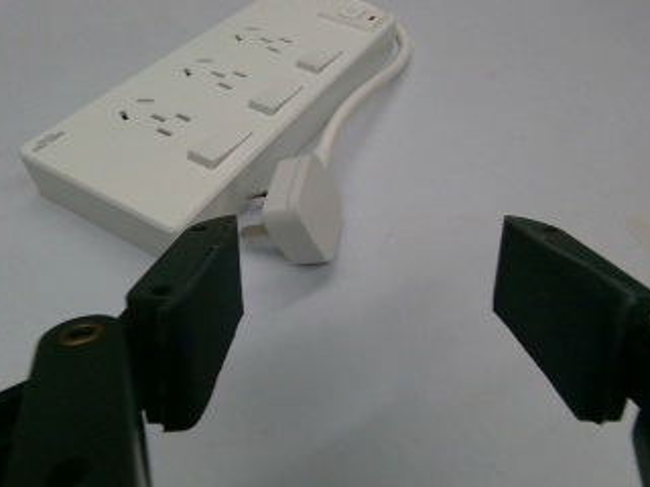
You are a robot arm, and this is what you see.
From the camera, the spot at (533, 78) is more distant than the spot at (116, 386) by 22.6 cm.
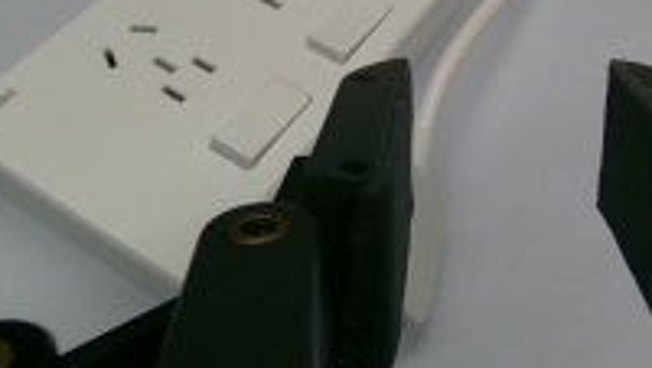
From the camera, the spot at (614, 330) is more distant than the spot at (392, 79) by 9.1 cm.
